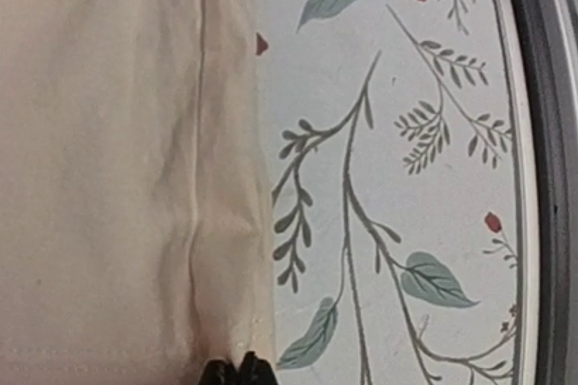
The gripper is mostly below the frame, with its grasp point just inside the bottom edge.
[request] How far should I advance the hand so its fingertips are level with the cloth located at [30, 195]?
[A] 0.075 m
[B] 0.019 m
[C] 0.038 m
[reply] C
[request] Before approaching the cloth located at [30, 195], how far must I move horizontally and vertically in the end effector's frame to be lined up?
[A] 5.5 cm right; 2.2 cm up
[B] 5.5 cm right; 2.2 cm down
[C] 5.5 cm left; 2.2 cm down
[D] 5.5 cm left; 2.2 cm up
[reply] D
